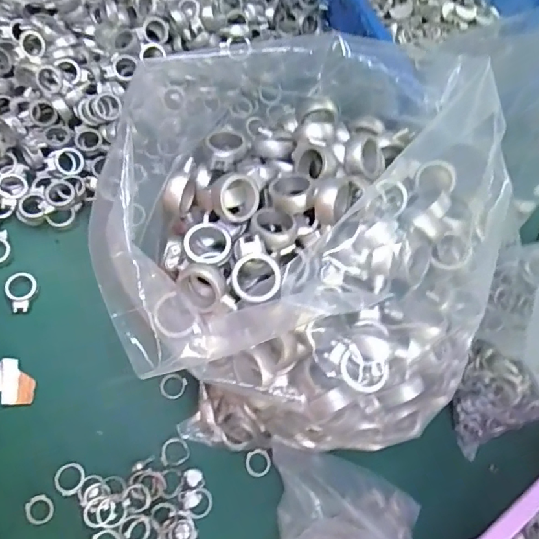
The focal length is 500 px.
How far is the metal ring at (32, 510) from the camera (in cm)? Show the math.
Edge pixels: (39, 494), (39, 525)
Actual span ≈ 2.3 cm
Span in the image = 525 - 494 = 31 px
Depth = focal length · actual span / span in the image = 500 · 2.3 / 31 = 37.1 cm
